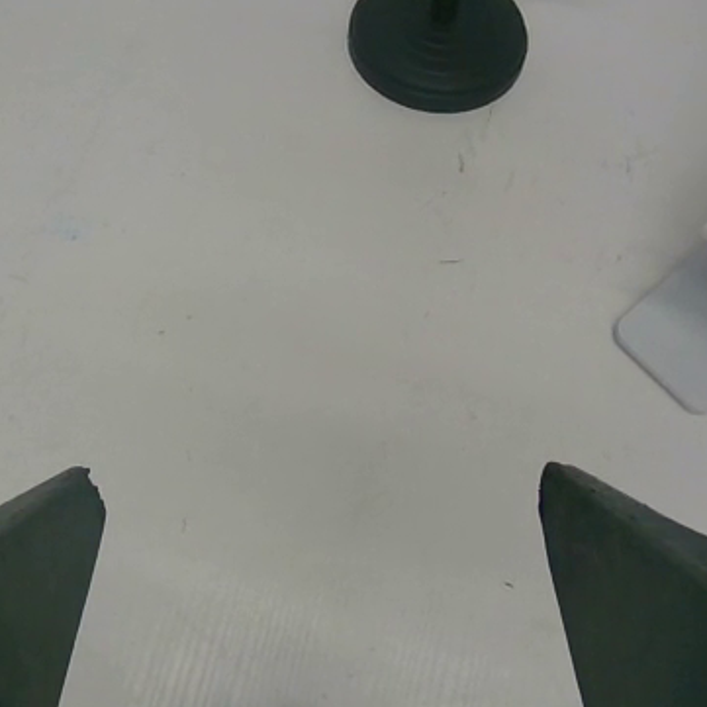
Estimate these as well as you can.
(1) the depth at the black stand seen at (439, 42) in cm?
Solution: Around 46.1cm
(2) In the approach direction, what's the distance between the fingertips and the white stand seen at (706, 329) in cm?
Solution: Around 20.3cm
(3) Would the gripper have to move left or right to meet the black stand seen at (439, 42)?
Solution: Right
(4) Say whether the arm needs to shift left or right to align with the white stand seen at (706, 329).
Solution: Right
